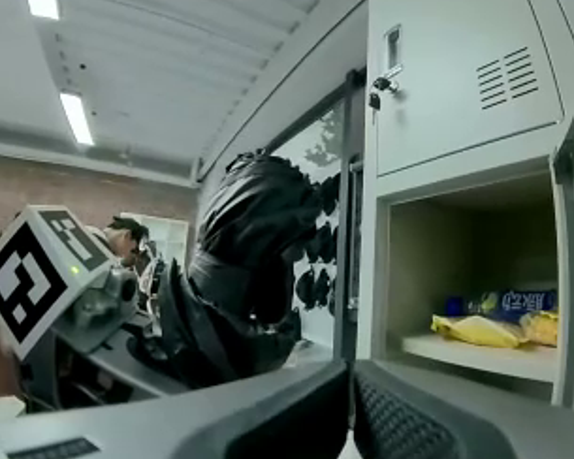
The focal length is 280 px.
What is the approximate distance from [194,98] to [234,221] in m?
3.150

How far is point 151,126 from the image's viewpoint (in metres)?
3.572

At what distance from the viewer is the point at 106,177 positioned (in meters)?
4.285

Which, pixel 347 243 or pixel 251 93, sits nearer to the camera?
pixel 347 243

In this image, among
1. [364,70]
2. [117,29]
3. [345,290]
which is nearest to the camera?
[345,290]

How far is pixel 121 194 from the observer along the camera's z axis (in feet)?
14.241

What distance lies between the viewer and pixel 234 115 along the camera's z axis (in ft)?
9.984

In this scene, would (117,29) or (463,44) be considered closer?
(463,44)

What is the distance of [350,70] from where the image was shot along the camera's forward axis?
1766 mm

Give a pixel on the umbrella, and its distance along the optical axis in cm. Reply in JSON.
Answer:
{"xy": [245, 251], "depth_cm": 20.6}

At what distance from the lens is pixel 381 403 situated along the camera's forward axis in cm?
8.4

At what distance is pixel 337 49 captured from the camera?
162.9 centimetres

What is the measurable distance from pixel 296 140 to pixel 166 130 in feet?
6.701

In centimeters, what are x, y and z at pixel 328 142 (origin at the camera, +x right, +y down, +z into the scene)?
(29.6, -65.5, 205.1)

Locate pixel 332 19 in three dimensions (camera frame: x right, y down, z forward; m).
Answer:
(0.223, -1.276, 1.471)

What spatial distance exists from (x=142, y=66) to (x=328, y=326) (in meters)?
2.742

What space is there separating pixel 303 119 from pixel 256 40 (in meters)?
0.767

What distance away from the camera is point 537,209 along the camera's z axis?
17.74 inches
